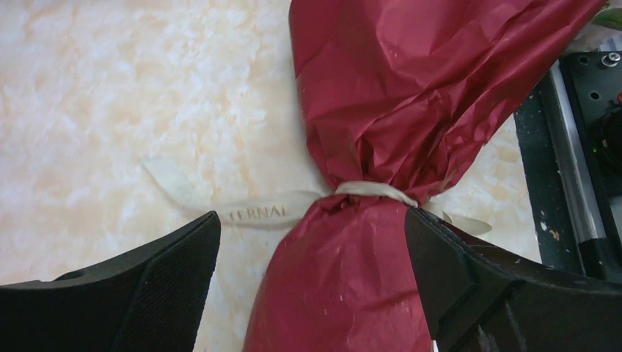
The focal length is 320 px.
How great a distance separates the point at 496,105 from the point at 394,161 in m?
0.096

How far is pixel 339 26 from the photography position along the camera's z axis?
0.827 ft

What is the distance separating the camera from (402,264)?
0.617 feet

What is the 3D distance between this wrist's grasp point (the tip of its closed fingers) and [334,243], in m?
0.050

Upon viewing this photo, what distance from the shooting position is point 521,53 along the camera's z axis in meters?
0.235

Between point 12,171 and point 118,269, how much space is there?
34.7 cm

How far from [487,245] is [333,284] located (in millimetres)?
105

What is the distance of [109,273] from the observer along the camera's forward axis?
0.247ft

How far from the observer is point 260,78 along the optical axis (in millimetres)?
332

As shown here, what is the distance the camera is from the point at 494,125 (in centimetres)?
23.9

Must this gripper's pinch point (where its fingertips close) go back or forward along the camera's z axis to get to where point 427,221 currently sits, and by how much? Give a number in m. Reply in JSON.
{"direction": "back", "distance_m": 0.024}

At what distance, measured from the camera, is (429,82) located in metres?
0.221

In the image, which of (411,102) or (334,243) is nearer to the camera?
(334,243)

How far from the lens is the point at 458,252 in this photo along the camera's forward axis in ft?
0.318

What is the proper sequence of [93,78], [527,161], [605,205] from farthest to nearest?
[93,78]
[527,161]
[605,205]

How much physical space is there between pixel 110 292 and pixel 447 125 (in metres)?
0.222

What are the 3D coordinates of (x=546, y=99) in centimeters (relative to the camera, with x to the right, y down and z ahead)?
(22.6, -7.5, 30.8)

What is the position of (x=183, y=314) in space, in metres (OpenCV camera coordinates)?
(-0.044, 0.046, 0.105)

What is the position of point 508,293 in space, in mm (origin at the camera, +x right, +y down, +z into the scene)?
(44, 27, 72)

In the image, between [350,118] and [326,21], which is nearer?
[350,118]

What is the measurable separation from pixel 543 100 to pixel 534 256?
6.31 inches

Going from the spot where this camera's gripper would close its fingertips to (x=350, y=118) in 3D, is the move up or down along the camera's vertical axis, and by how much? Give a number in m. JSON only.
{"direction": "up", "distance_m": 0.061}

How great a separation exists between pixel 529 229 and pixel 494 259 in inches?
8.38

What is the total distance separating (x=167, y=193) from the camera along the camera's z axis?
29.3 centimetres

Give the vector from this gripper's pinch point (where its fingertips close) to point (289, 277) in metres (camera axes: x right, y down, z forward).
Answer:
(-0.017, 0.044, 0.048)

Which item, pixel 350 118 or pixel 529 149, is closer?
pixel 350 118

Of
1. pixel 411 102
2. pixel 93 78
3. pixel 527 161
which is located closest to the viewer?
pixel 411 102
